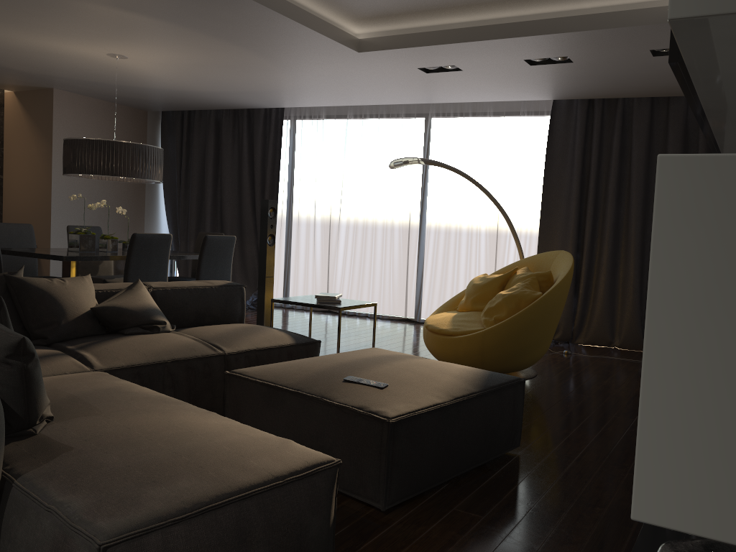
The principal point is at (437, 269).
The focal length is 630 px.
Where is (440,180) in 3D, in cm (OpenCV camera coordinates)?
(3, -105, 747)

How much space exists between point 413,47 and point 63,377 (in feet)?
11.2

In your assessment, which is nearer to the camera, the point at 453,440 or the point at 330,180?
the point at 453,440

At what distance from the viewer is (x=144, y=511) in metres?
1.49

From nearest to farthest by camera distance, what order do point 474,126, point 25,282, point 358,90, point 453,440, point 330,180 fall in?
point 453,440 → point 25,282 → point 358,90 → point 474,126 → point 330,180

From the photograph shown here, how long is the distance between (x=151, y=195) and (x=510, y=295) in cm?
608

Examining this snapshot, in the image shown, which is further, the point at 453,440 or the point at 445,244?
the point at 445,244

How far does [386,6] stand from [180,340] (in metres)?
2.73

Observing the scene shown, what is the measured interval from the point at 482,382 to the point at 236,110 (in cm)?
653

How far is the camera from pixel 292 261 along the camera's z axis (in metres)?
8.22

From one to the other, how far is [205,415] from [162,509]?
750 millimetres

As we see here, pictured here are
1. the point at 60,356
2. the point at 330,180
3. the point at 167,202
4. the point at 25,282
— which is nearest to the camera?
the point at 60,356

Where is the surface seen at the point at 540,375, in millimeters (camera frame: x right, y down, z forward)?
(819, 846, 5056)

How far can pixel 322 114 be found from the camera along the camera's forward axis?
796 cm

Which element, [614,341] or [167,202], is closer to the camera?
[614,341]

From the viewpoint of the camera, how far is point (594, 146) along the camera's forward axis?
6.37m

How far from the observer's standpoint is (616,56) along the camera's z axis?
4.79 metres

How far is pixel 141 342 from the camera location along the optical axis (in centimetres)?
326

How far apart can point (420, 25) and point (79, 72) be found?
378 centimetres

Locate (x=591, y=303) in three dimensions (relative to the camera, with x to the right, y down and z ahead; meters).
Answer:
(1.61, 0.35, 6.59)

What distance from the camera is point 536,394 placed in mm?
4420

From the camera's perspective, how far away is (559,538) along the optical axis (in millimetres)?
2311

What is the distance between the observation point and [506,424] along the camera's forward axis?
304 cm
